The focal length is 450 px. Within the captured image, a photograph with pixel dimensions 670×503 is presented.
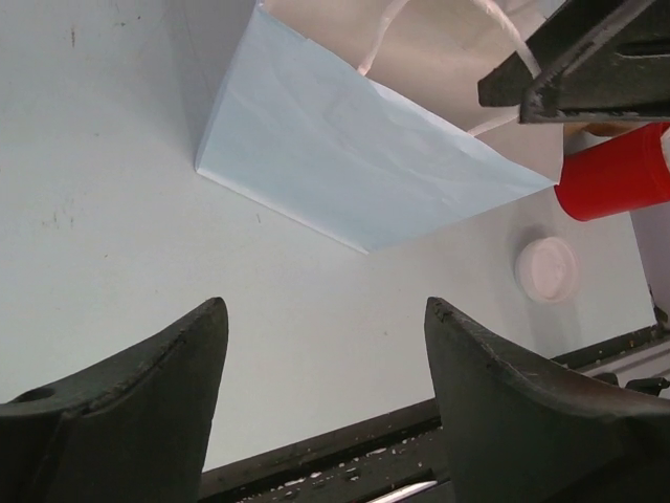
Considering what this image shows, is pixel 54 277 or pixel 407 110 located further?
pixel 54 277

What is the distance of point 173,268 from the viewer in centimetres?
43.8

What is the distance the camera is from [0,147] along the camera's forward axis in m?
0.393

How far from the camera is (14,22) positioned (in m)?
0.413

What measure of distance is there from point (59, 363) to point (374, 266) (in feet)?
1.085

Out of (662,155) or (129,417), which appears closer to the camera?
(129,417)

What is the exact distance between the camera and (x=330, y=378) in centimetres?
48.7

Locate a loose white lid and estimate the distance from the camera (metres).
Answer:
(545,269), 0.613 metres

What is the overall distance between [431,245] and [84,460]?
531 millimetres

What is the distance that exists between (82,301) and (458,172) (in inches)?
13.41

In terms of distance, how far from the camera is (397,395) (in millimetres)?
518

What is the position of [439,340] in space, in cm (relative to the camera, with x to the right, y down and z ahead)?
(3.0, 2.5, 12.9)

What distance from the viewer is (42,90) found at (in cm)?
41.4

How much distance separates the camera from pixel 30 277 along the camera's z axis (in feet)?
1.272

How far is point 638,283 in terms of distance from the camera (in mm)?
727

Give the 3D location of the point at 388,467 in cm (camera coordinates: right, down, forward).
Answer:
(6.0, 24.0, 49.6)

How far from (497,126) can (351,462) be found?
378mm

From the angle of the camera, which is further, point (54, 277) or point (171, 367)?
point (54, 277)
